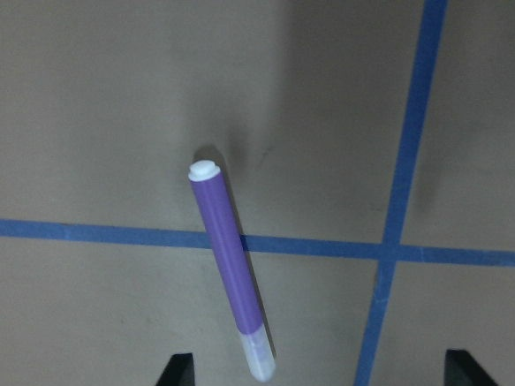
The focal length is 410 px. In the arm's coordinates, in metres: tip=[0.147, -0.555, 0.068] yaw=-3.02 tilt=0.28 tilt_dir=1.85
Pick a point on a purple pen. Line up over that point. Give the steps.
Purple pen: at (205, 176)
Where the gripper would land: (301, 265)
Gap right in the picture ≈ -0.046 m
Gap up in the picture ≈ 0.058 m
Picture right, in the arm's axes = (cos(yaw), sin(yaw)) = (cos(-3.02), sin(-3.02)) = (-0.993, -0.121)
Picture up, in the arm's axes = (-sin(yaw), cos(yaw)) = (0.121, -0.993)
Move = gap right × picture right + gap up × picture up = -0.046 × (-0.993, -0.121) + 0.058 × (0.121, -0.993) = (0.053, -0.052) m
Goal = tip + move = (0.147, -0.555) + (0.053, -0.052) = (0.200, -0.607) m
Length of the move = √(0.053² + (-0.052)²) = 0.074 m
Already lined up (within 0.02 m)? 0.074 ≥ 0.02, so no
